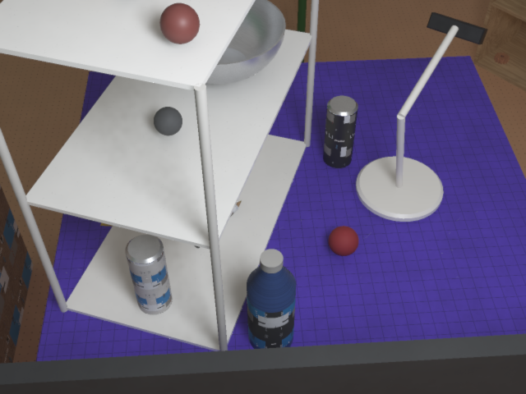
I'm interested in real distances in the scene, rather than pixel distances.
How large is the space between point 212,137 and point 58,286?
0.32 m

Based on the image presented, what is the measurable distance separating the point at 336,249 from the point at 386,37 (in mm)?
1809

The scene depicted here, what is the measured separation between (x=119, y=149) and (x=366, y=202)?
1.491ft

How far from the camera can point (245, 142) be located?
95.0 cm

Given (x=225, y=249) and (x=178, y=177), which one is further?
(x=225, y=249)

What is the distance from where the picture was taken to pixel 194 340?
3.321ft

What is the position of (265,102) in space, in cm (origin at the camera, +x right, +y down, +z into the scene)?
(0.3, -13.9, 100.9)

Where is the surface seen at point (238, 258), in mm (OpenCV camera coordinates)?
(-39, 99, 1116)

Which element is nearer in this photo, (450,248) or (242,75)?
(242,75)

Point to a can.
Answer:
(149, 273)

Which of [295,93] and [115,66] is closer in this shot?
[115,66]

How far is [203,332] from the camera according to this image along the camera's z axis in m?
1.02

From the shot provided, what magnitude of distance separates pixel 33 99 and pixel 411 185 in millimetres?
1690

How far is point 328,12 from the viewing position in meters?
2.84

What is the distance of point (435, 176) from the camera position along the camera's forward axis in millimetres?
1224

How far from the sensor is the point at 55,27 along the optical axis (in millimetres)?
717

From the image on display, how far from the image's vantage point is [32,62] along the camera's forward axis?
2.62 m

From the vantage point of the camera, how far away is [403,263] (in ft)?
3.66
